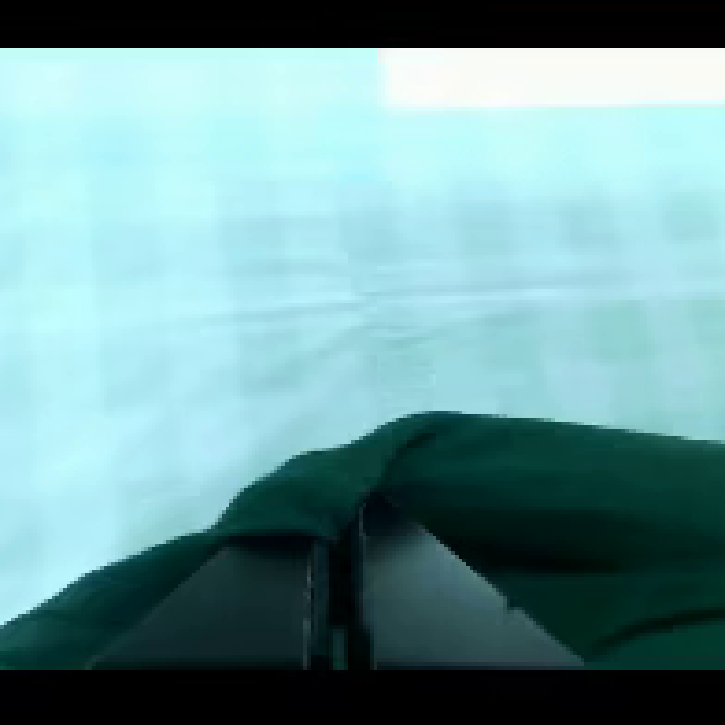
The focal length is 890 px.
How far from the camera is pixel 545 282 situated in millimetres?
575

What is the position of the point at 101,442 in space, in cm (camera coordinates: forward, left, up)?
(48.5, 14.3, -4.4)

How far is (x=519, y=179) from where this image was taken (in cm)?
59.4

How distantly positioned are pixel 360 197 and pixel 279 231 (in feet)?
0.19

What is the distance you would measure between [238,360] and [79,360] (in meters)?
0.09

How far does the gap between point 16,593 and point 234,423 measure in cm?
14.4

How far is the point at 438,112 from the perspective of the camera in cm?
59.5

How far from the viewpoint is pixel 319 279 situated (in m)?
0.54

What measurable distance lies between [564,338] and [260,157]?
0.731ft

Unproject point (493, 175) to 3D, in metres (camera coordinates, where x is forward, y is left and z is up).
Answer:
(0.590, -0.087, 0.124)

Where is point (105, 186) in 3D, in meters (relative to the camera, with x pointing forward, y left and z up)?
(0.530, 0.154, 0.105)

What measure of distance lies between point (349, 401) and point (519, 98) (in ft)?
0.82

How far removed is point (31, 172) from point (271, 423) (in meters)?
0.21

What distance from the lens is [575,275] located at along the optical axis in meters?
0.58

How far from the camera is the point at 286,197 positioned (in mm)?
553

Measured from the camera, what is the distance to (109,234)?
52.2cm

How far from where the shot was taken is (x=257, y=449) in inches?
19.79

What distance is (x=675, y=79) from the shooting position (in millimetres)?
647
